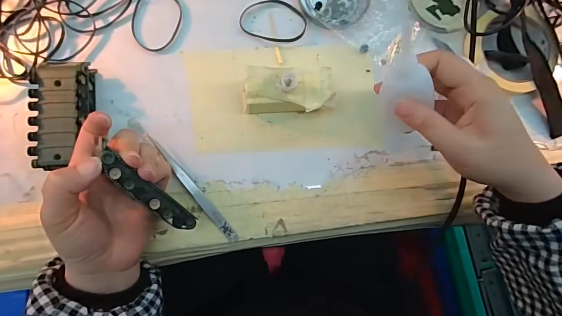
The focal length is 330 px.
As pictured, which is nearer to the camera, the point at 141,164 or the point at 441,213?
the point at 141,164

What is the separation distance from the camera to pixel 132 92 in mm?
328

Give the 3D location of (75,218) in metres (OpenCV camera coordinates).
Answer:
(-0.144, 0.042, 0.231)

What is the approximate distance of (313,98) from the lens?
30.9 centimetres

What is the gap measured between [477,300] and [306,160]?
1.245 feet

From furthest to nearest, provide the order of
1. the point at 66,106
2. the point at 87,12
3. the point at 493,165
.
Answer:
the point at 87,12 → the point at 66,106 → the point at 493,165

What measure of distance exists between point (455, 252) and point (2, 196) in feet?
1.920

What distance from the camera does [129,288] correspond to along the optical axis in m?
0.280

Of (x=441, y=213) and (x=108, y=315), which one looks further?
(x=441, y=213)

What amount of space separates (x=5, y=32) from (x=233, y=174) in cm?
25.8

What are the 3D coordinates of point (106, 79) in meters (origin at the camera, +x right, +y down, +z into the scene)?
(-0.173, -0.078, 0.326)

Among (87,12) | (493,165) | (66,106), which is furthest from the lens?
(87,12)

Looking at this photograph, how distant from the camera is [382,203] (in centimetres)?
33.5

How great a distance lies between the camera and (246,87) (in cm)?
30.1

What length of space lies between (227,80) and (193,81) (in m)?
0.035

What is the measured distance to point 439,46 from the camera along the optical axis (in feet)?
1.192

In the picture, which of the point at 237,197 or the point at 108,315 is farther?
the point at 237,197

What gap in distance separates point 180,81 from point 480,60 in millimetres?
319

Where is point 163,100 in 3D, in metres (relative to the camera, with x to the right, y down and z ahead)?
(-0.117, -0.057, 0.330)

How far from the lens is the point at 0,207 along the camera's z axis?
0.963ft

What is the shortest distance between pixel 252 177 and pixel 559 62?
0.365 metres

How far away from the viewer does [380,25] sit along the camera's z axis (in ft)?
1.168

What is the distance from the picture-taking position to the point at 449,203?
1.118ft
